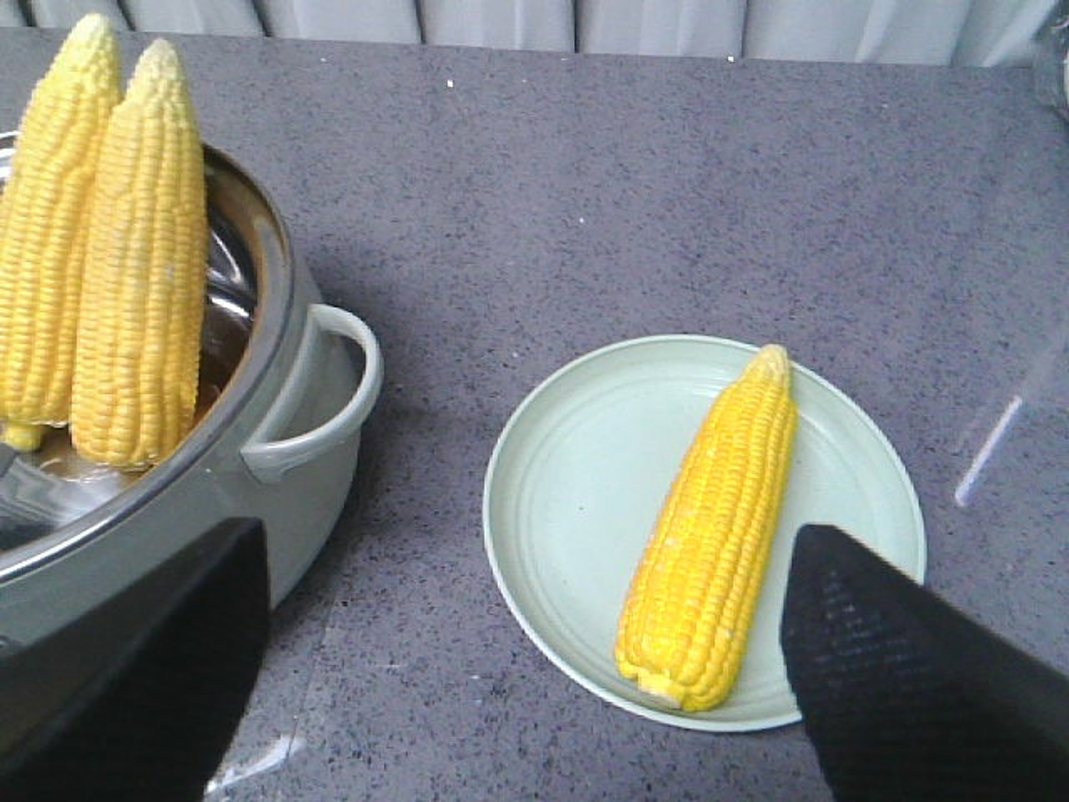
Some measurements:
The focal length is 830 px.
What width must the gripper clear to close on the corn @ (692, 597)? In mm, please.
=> I'd put it at 46 millimeters.
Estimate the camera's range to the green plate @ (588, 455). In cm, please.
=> The camera is 41.7 centimeters from the green plate @ (588, 455).
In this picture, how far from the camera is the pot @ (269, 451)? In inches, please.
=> Somewhere near 11.5 inches.
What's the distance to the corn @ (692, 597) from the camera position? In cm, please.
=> I'd say 33.1 centimeters.
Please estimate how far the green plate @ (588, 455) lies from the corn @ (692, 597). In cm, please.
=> They're about 10.4 centimeters apart.
